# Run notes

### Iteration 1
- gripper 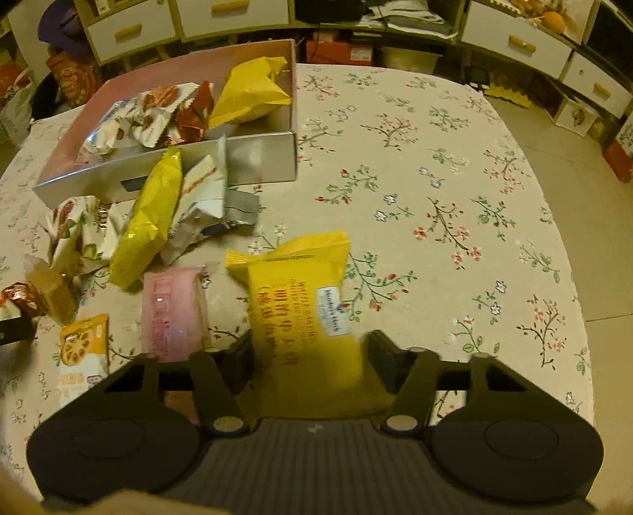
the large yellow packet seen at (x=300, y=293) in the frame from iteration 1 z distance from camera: 12.9 centimeters
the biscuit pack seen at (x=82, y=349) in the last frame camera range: 14.5 centimeters

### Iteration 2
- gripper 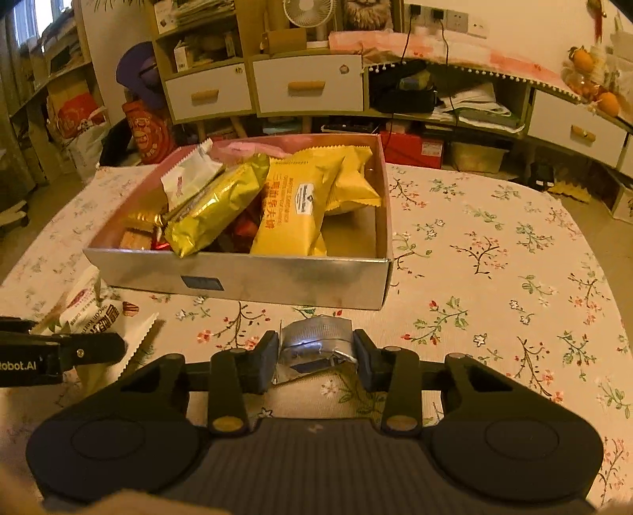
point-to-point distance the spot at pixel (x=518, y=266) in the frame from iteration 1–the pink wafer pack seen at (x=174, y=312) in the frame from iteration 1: 23.9 centimeters
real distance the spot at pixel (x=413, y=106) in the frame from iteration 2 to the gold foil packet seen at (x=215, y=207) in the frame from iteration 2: 87.0 centimeters
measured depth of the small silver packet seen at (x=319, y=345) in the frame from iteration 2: 12.3 centimeters
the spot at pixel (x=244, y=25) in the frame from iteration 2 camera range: 71.5 centimeters
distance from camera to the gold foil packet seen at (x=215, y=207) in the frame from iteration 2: 17.5 centimeters
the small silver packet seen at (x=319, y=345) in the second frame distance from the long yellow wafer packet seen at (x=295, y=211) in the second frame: 10.1 centimeters
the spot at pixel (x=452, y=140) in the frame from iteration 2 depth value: 85.9 centimeters
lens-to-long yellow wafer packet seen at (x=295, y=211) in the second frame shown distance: 19.3 centimeters
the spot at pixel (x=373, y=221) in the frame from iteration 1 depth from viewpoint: 20.3 centimeters
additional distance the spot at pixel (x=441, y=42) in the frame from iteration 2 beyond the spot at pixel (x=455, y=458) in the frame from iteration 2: 61.8 centimeters
